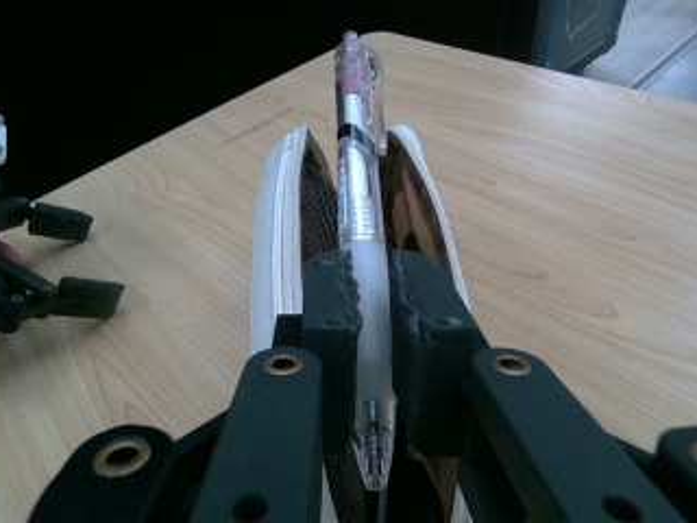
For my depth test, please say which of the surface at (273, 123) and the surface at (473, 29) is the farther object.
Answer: the surface at (473, 29)
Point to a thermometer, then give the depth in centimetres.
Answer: thermometer not visible
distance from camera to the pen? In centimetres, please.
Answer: 13.0 centimetres
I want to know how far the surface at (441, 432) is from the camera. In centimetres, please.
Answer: 8.0 centimetres
